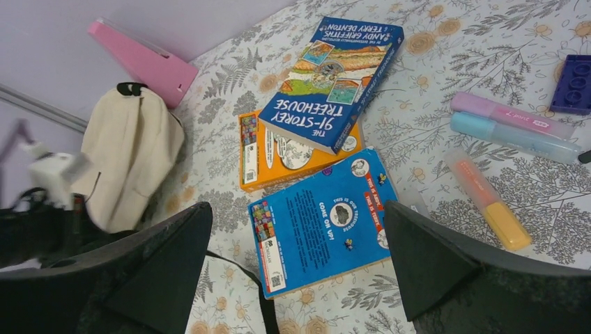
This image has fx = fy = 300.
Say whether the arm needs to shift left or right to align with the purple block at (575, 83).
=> Right.
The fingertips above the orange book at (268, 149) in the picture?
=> No.
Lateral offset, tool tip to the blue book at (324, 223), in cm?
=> 3.3 centimetres right.
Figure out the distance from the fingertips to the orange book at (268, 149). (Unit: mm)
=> 320 millimetres.
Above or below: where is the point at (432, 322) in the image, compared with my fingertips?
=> Below.
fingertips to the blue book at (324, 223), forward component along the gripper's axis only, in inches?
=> 4.2 inches.
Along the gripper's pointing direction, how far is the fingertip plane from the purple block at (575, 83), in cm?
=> 18.5 centimetres.
